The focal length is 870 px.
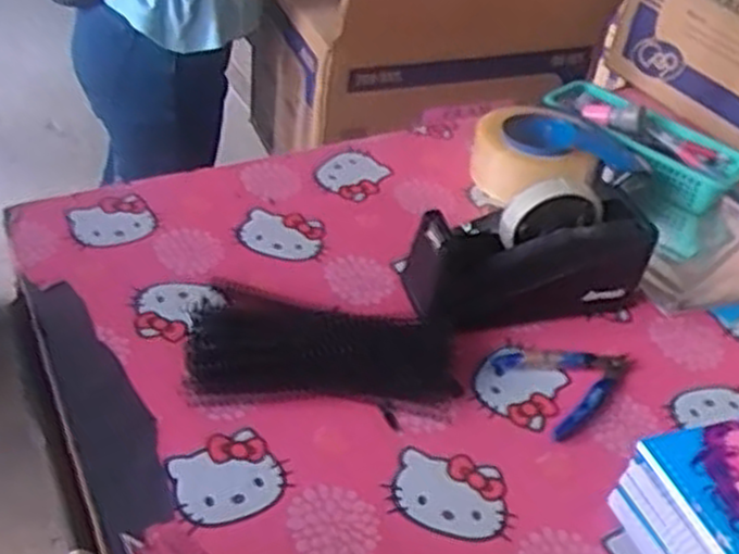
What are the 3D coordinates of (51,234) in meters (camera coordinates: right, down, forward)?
(-0.308, -0.042, 0.830)

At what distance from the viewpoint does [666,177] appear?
926 millimetres

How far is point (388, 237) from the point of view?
868 millimetres

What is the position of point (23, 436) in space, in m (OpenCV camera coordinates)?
(-0.724, 0.333, 1.788)

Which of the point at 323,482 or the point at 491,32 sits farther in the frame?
the point at 491,32

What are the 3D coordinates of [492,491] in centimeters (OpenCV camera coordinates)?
(9.1, 15.9, 65.0)

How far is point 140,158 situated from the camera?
1286 millimetres

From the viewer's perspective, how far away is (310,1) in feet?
3.834

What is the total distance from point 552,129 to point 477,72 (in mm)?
268

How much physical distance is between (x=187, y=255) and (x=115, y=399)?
0.192 metres

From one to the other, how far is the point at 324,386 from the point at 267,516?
0.125 m

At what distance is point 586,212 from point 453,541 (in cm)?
31.0

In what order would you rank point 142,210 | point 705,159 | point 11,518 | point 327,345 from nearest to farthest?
point 327,345 < point 142,210 < point 705,159 < point 11,518

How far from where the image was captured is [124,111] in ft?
3.945

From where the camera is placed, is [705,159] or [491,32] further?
[491,32]

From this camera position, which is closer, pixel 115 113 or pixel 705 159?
pixel 705 159

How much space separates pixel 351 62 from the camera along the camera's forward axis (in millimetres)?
1123

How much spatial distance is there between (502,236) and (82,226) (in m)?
0.406

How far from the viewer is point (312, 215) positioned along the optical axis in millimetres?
894

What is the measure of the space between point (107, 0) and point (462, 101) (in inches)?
19.57

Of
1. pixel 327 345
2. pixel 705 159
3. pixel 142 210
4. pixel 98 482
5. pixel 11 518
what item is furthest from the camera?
pixel 11 518

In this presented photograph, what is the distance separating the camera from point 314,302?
78.4 cm

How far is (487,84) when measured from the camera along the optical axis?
4.005 feet
